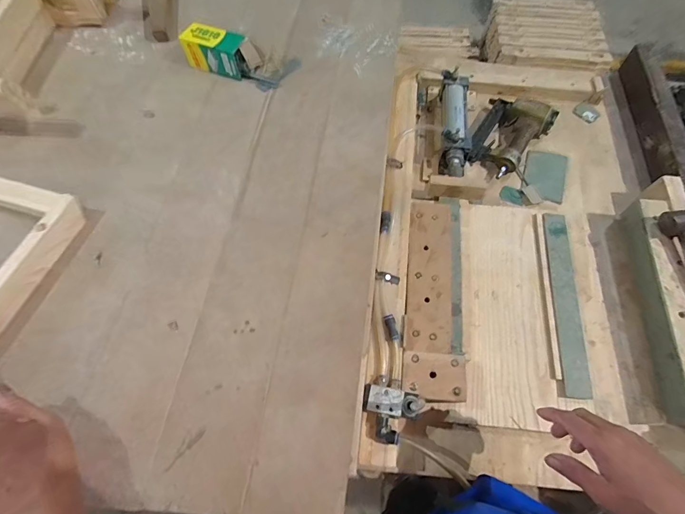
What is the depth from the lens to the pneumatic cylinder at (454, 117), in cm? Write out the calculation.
Edges: (456, 70), (453, 177)
True size across the line of sight ≈ 25.1 cm
Apparent size = √((456 − 453)² + (177 − 70)²) = 107 px
Focal length ≈ 350 px
Distance from the camera = focal length × true size / apparent size = 350 × 25.1 / 107 = 82.1 cm
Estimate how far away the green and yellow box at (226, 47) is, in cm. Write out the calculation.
Edges: (179, 41), (263, 62)
True size across the line of sight ≈ 17.5 cm
Apparent size = √((263 − 179)² + (62 − 41)²) = 87 px
Distance from the camera = focal length × true size / apparent size = 350 × 17.5 / 87 = 70.4 cm
